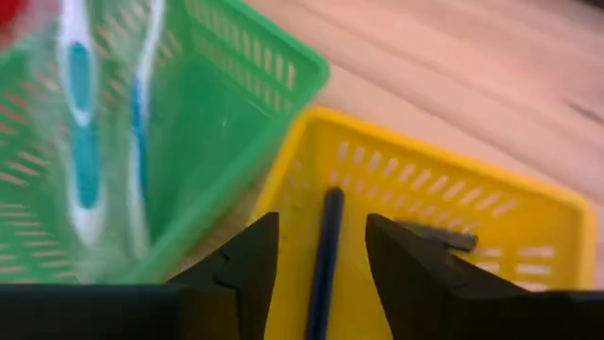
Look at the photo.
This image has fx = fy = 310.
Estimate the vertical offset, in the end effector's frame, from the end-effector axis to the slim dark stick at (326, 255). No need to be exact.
Down 0.03 m
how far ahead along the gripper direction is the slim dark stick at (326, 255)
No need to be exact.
0.02 m
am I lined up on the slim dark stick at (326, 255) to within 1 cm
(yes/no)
No
